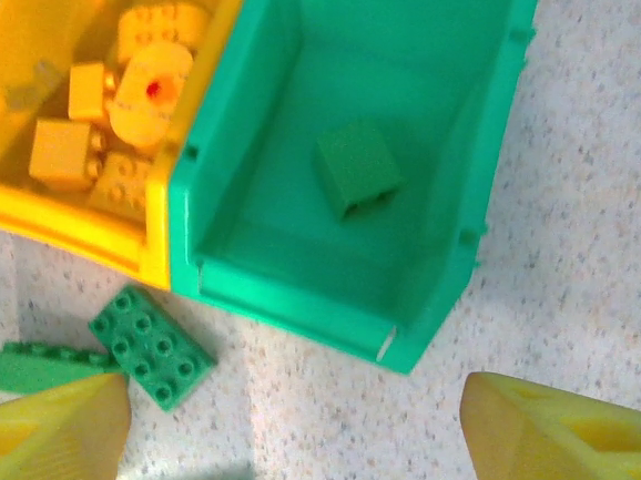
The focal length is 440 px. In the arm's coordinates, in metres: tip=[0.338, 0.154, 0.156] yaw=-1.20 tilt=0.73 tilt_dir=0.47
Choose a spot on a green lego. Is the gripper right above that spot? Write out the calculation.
Green lego: pixel (149, 344)
Where the gripper would land: (315, 369)
Gap right in the picture ≈ -0.084 m
Gap up in the picture ≈ 0.013 m
Picture right, in the arm's axes = (cos(yaw), sin(yaw)) = (cos(-1.20), sin(-1.20)) = (0.362, -0.932)
Picture up, in the arm's axes = (-sin(yaw), cos(yaw)) = (0.932, 0.362)
Move = gap right × picture right + gap up × picture up = -0.084 × (0.362, -0.932) + 0.013 × (0.932, 0.362) = (-0.018, 0.083) m
New position = tip + move = (0.338, 0.154) + (-0.018, 0.083) = (0.320, 0.237) m
Distance to move = √((-0.018)² + 0.083²) = 0.085 m
Lined up (within 0.02 m)? 0.085 ≥ 0.02, so no
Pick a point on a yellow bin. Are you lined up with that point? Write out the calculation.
Yellow bin: pixel (46, 19)
Where the gripper would land: (315, 369)
Gap right in the picture ≈ -0.136 m
Gap up in the picture ≈ 0.178 m
Picture right, in the arm's axes = (cos(yaw), sin(yaw)) = (cos(-1.20), sin(-1.20)) = (0.362, -0.932)
Picture up, in the arm's axes = (-sin(yaw), cos(yaw)) = (0.932, 0.362)
Move = gap right × picture right + gap up × picture up = -0.136 × (0.362, -0.932) + 0.178 × (0.932, 0.362) = (0.117, 0.191) m
New position = tip + move = (0.338, 0.154) + (0.117, 0.191) = (0.455, 0.345) m
Distance to move = √(0.117² + 0.191²) = 0.224 m
Lined up (within 0.02 m)? 0.224 ≥ 0.02, so no
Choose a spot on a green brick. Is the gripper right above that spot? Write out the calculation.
Green brick: pixel (356, 164)
Where the gripper would land: (315, 369)
Gap right in the picture ≈ 0.024 m
Gap up in the picture ≈ 0.099 m
Picture right, in the arm's axes = (cos(yaw), sin(yaw)) = (cos(-1.20), sin(-1.20)) = (0.362, -0.932)
Picture up, in the arm's axes = (-sin(yaw), cos(yaw)) = (0.932, 0.362)
Move = gap right × picture right + gap up × picture up = 0.024 × (0.362, -0.932) + 0.099 × (0.932, 0.362) = (0.101, 0.013) m
New position = tip + move = (0.338, 0.154) + (0.101, 0.013) = (0.439, 0.167) m
Distance to move = √(0.101² + 0.013²) = 0.102 m
Lined up (within 0.02 m)? 0.102 ≥ 0.02, so no
